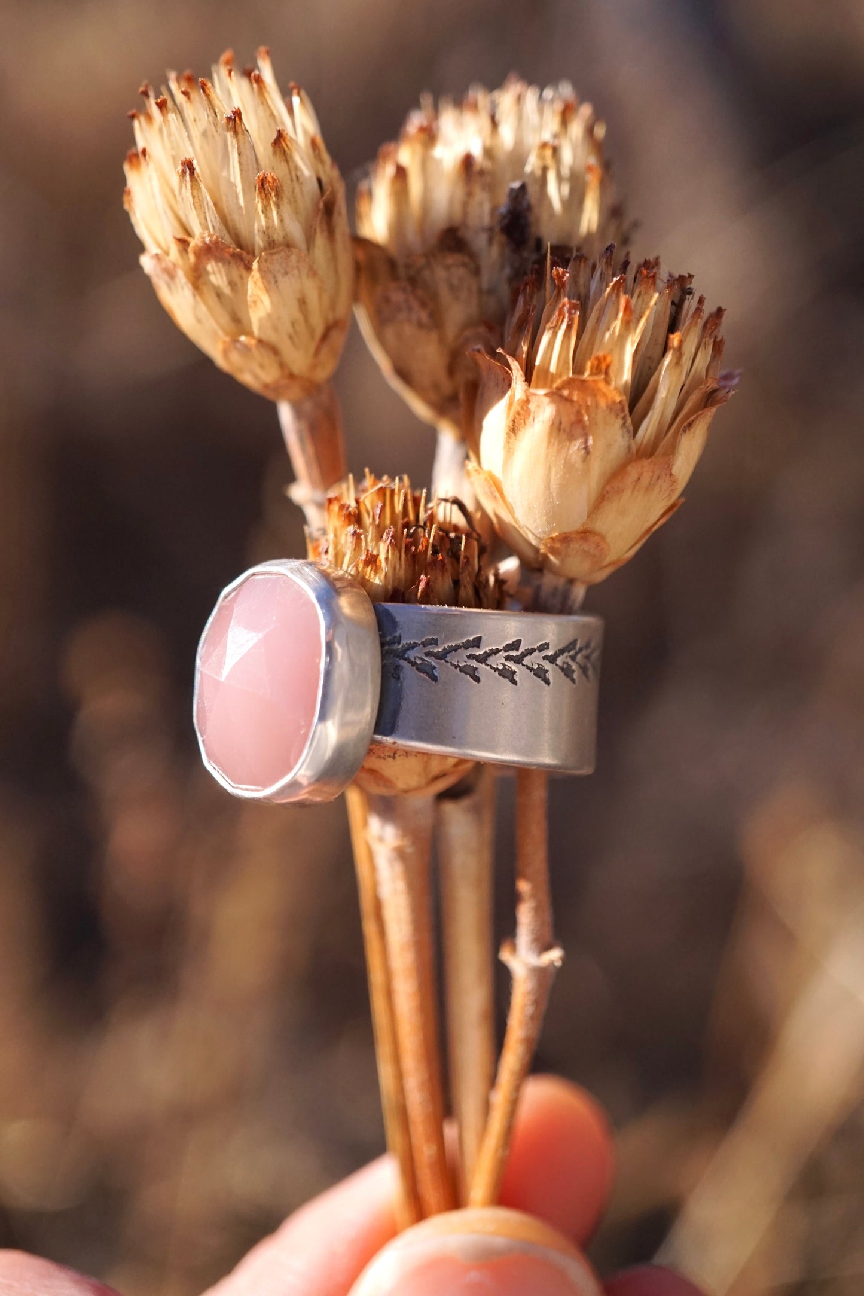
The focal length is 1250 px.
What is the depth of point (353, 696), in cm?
6.5
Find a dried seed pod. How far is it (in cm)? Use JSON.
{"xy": [470, 227], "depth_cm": 7.5}
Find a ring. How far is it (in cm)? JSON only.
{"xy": [384, 683], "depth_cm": 6.7}
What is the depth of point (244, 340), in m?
0.073
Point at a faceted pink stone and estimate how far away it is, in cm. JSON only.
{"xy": [258, 680], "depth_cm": 6.8}
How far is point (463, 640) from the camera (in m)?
0.066
